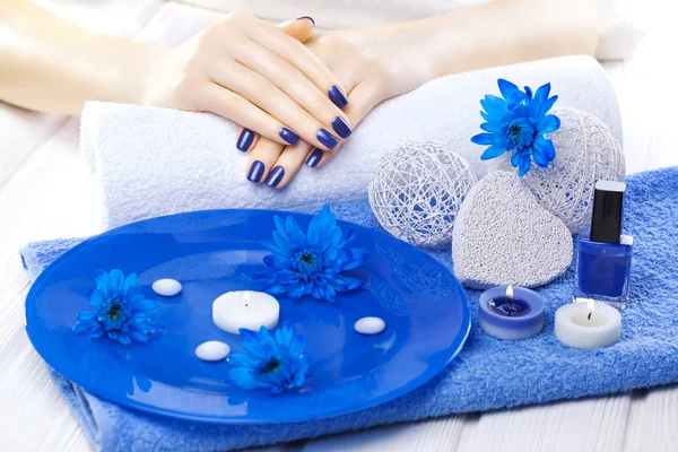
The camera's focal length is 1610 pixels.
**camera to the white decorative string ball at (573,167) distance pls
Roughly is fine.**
~102 centimeters

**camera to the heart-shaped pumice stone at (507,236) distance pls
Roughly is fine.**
~100 centimeters

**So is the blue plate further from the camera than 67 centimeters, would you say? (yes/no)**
yes

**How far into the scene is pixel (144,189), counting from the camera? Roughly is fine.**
~106 centimeters

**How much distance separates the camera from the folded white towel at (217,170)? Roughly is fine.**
~107 centimeters

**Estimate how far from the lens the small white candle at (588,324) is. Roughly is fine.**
~94 centimeters

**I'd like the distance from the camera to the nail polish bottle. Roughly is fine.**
~96 centimeters

